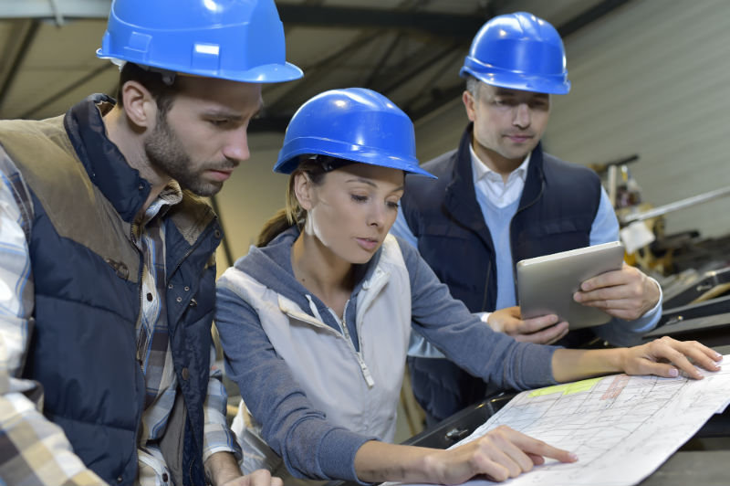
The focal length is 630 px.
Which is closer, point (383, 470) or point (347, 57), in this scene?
point (383, 470)

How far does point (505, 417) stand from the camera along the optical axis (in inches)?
50.8

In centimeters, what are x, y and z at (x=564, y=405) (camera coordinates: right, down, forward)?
(40, 32, 125)

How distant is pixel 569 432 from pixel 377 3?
6372 millimetres

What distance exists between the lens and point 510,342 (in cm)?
157

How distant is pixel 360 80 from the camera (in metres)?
8.78

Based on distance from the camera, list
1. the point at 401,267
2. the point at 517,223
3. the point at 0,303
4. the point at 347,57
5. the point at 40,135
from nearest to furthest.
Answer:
the point at 0,303, the point at 40,135, the point at 401,267, the point at 517,223, the point at 347,57

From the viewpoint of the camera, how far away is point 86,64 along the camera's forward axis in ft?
19.0

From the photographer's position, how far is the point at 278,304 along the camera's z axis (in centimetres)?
144

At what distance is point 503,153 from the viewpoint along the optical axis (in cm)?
211

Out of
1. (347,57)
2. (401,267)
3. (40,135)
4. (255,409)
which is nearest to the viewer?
(40,135)

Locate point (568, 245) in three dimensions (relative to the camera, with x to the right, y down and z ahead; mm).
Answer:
(680, 8, 2090)

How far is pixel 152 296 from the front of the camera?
4.14 feet

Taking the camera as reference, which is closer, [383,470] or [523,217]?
[383,470]

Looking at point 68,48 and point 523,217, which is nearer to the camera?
point 523,217

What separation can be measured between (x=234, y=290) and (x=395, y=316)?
419 mm

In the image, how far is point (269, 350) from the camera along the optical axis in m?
1.39

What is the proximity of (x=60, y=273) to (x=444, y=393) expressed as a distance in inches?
56.3

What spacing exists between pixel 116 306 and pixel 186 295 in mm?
230

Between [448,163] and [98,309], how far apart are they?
144 cm

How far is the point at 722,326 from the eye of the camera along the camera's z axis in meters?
1.53

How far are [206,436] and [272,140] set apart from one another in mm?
7406

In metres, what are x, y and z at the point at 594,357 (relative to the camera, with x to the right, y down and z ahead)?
(0.51, 0.25, 1.39)
